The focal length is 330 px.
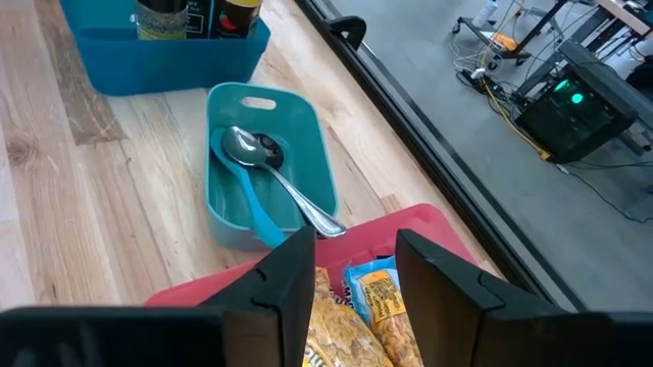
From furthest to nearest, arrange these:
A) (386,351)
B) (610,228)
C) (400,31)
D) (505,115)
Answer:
(400,31) → (505,115) → (610,228) → (386,351)

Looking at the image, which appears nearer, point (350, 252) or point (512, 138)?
point (350, 252)

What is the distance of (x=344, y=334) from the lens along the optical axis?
0.229 metres

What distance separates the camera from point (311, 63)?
48.8 centimetres

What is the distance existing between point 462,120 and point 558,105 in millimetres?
704

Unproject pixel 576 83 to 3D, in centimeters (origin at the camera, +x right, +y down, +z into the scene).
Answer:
(172.5, -70.3, 226.1)

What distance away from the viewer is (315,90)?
45.5cm

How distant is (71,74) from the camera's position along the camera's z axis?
1.063ft

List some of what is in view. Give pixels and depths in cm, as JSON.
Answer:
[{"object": "spoon", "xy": [243, 147], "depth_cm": 32.6}]

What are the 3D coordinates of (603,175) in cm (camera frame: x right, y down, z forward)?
(220.2, -7.4, 260.9)

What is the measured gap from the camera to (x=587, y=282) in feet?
6.021

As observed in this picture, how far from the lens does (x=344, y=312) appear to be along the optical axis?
238mm

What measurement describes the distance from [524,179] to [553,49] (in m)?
1.651

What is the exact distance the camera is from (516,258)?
38.2cm

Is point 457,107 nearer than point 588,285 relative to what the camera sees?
No

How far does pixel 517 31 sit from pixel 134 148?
374.0 centimetres

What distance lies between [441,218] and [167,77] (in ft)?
1.003

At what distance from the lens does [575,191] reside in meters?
2.363
